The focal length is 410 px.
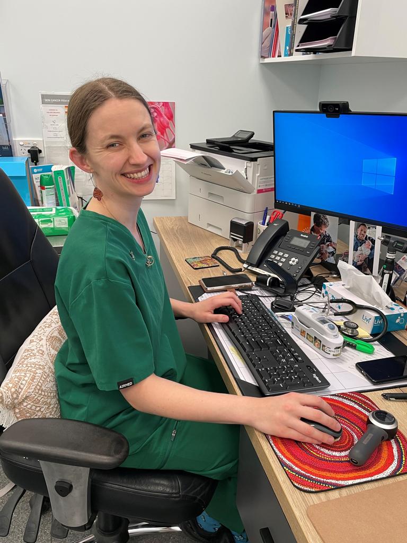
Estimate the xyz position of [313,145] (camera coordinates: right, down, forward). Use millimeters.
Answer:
(373, -425, 1389)

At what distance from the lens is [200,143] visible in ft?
6.22

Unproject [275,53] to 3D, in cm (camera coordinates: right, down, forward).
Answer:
(35, -105, 197)

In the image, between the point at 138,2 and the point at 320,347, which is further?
the point at 138,2

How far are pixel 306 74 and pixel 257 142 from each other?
0.66 metres

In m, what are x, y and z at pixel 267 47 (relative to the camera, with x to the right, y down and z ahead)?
(0.32, -1.10, 2.02)

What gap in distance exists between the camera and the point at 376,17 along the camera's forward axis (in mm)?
1353

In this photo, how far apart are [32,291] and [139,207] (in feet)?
1.13

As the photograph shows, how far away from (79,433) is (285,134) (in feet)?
3.90

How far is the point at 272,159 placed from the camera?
5.30ft

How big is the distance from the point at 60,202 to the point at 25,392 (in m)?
1.27

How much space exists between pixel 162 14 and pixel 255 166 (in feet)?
3.05

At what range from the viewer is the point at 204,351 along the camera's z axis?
1538 millimetres

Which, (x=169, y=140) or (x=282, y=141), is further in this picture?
(x=169, y=140)

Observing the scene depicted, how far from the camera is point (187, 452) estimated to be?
911 millimetres

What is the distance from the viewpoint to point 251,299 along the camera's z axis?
118cm

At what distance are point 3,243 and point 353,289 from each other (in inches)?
36.2

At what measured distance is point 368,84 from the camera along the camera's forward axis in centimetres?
183

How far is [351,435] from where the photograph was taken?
71 cm

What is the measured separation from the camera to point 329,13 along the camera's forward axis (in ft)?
4.61

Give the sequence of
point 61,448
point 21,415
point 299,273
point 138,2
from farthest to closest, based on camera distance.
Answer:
point 138,2 > point 299,273 > point 21,415 > point 61,448

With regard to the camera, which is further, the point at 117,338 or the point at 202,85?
the point at 202,85

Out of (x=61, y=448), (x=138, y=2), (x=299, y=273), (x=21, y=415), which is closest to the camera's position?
(x=61, y=448)
